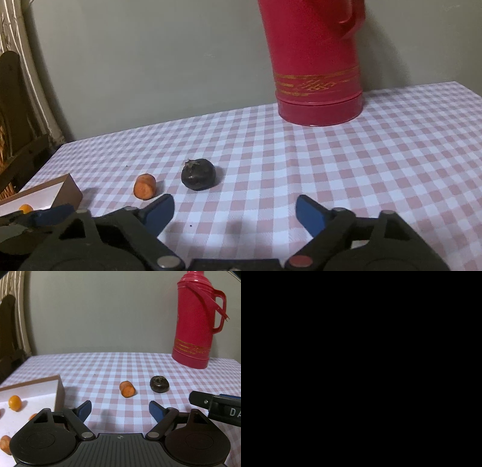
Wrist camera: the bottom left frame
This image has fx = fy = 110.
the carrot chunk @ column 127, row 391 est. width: 0.03 m
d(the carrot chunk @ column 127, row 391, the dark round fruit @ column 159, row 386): 0.07 m
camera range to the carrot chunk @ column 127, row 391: 0.21 m
